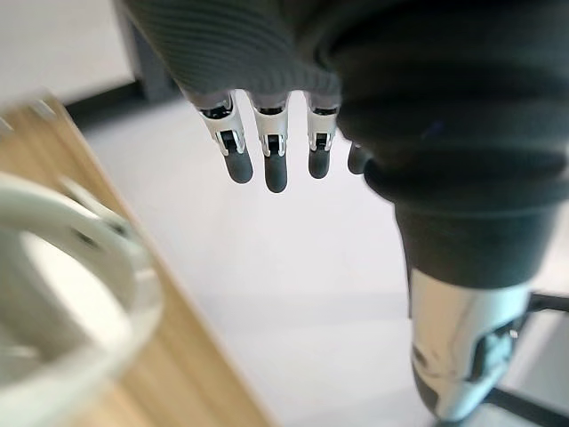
The camera is separated from the spot at column 164, row 279 by 19.3 centimeters.
A string stretched from the spot at column 164, row 279 to the spot at column 516, row 49 would measure 21.0 centimeters.
Seen from the camera, the spot at column 37, row 86 lies at a depth of 20.1 centimeters.
Along the camera's viewing axis, the spot at column 215, row 78 is 7.2 centimeters out.
Checking the spot at column 50, row 206 against the spot at column 117, row 124, the farther from the camera turns out to be the spot at column 117, row 124.
The spot at column 161, row 66 sits deeper in the scene than the spot at column 516, row 49, by 15.2 centimeters.
